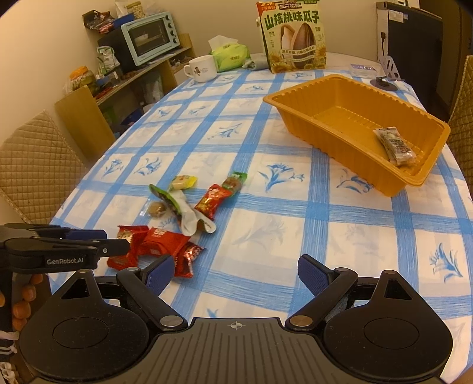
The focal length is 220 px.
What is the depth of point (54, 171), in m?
0.78
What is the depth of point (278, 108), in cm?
33.0
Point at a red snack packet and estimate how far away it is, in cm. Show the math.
Position in the image: (215, 193)
Edge pixels: (203, 214), (223, 188)
Size in the image = sqrt((223 - 203)^2 + (214 - 188)^2) = 33 px
True size ≈ 4.4 cm
Distance from the camera = focal length * true size / size in the image = 220 * 4.4 / 33 = 29.3 cm
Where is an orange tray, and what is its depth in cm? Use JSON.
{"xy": [334, 112], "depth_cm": 39.0}
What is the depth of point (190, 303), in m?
0.21
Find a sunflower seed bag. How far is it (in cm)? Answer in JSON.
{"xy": [291, 26], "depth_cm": 46.9}
